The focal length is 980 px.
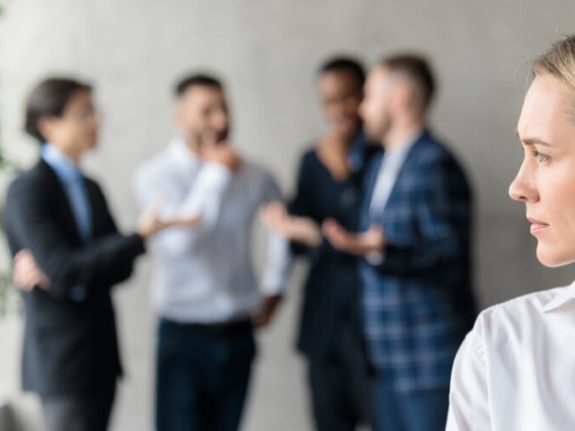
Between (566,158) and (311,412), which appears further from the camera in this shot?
(311,412)

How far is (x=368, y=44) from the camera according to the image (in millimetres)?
4345

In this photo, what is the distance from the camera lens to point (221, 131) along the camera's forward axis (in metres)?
3.85

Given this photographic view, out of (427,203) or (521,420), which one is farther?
(427,203)

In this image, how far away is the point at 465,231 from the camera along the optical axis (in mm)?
3439

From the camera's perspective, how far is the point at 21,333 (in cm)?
445

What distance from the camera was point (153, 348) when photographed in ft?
14.8

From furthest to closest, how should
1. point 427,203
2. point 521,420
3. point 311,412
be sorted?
point 311,412 → point 427,203 → point 521,420

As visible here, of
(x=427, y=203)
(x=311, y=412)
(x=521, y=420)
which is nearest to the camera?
(x=521, y=420)

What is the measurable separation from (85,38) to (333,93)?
3.82 ft

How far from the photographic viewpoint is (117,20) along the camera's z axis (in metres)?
4.39

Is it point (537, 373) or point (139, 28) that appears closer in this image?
point (537, 373)

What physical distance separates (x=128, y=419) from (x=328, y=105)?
174 cm

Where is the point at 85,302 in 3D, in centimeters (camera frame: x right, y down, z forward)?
(-65, 28, 317)

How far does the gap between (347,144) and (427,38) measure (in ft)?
2.22

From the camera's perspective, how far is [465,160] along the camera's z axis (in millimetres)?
4378

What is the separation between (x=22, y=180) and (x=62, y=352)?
1.83 ft

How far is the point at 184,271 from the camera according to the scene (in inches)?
147

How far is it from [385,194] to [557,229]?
214cm

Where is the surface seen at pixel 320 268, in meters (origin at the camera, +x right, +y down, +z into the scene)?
(0.13, 0.21, 3.92)

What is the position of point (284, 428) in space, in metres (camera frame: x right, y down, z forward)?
(-0.01, 0.99, 4.54)

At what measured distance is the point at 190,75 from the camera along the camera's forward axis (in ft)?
13.9

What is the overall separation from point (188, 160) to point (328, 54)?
93 centimetres
